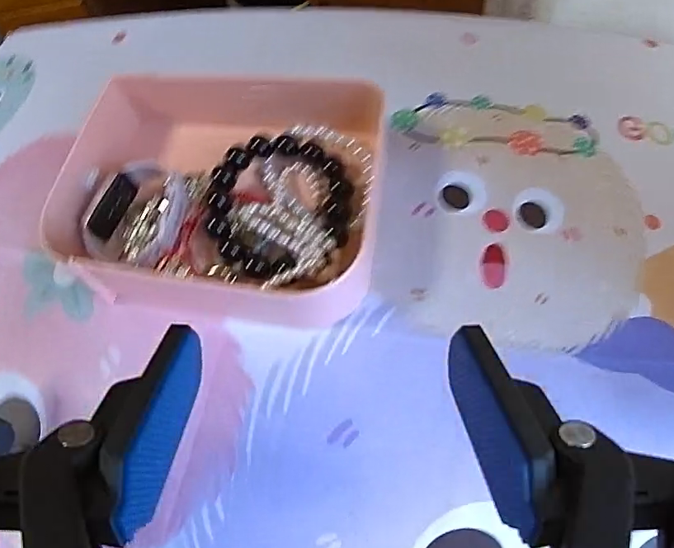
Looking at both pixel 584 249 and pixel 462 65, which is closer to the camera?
pixel 584 249

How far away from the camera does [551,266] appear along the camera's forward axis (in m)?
0.251

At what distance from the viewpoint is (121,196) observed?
27.7 centimetres

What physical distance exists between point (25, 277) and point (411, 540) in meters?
0.271

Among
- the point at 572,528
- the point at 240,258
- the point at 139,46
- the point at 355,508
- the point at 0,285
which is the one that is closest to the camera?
the point at 572,528

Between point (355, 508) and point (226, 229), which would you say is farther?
point (226, 229)

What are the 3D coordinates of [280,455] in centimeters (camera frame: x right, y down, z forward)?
(-2.6, 8.6, 22.7)

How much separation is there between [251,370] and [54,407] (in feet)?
0.385

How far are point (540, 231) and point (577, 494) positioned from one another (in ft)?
0.705

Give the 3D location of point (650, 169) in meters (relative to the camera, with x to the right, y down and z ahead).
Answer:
(0.197, -0.058, 0.268)

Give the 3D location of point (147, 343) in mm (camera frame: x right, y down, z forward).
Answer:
(-101, 39, 257)

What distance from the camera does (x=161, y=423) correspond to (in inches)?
3.58

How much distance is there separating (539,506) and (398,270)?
0.195 metres

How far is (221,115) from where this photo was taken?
11.85 inches

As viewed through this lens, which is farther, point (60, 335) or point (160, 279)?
point (60, 335)

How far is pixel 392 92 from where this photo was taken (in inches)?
12.31

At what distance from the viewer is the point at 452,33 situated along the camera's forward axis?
0.332m

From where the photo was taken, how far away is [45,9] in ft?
2.938

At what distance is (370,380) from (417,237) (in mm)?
80

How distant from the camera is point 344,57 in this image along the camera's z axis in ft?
1.087

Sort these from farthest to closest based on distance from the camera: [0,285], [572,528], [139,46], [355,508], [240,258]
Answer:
[139,46] > [0,285] > [240,258] > [355,508] > [572,528]

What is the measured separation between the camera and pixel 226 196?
0.851 feet

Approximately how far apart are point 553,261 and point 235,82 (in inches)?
8.01
